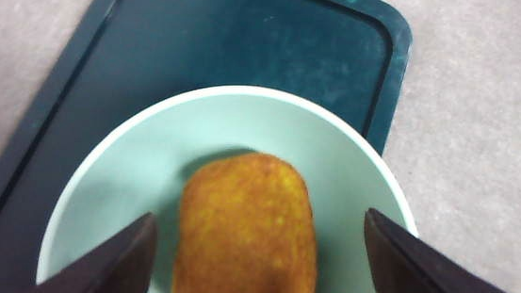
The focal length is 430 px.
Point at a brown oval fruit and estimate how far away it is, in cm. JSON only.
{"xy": [243, 284], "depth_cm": 14.7}
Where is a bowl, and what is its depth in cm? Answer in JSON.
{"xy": [137, 171], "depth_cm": 16.4}
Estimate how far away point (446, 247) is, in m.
0.204
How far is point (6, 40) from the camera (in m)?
0.220
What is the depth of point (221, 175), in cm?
16.4
